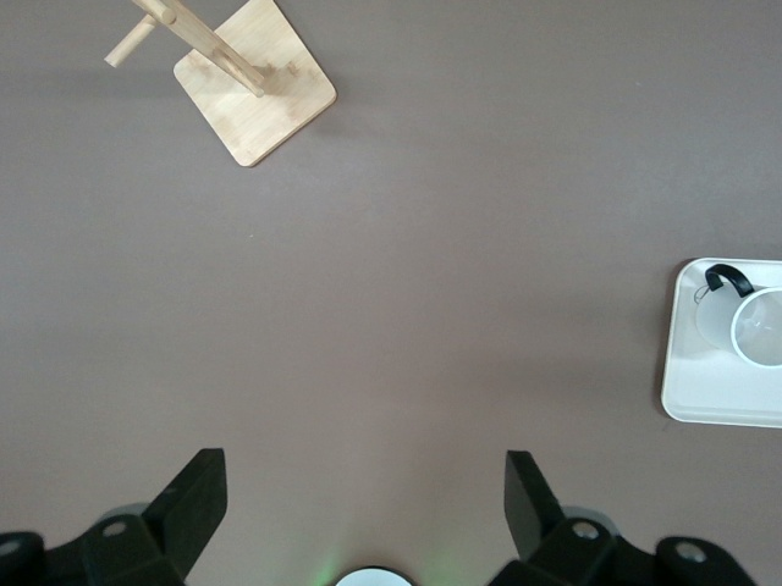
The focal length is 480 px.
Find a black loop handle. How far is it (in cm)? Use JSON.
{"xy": [731, 274], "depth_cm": 55.3}
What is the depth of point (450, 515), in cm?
68.8
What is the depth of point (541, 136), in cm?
60.2
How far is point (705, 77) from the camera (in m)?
0.576
